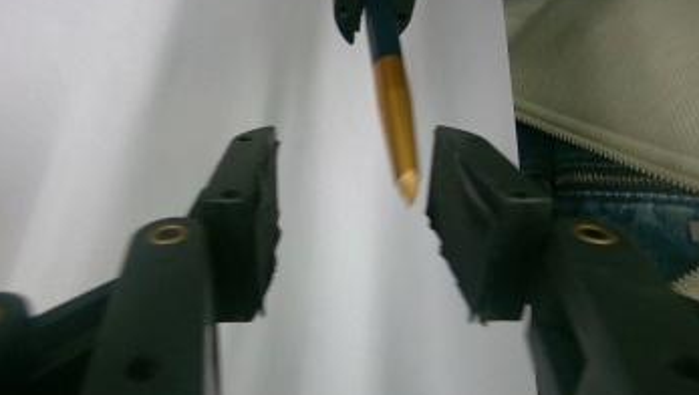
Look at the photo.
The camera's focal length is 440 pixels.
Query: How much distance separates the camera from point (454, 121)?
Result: 22.6 centimetres.
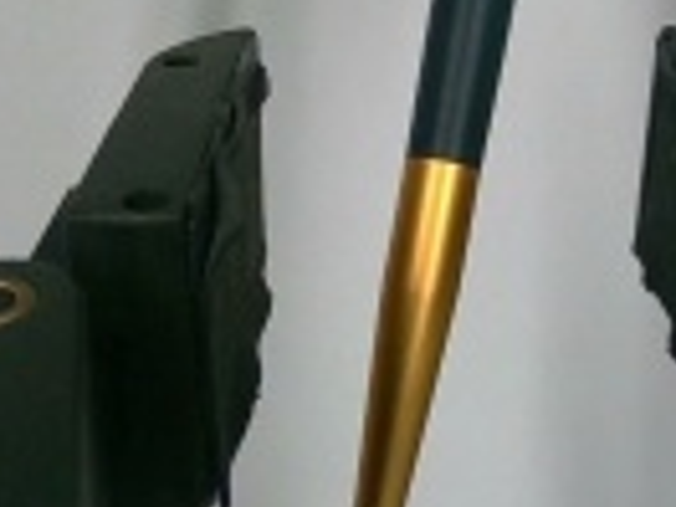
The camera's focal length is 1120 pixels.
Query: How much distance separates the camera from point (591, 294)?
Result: 22.3 centimetres.
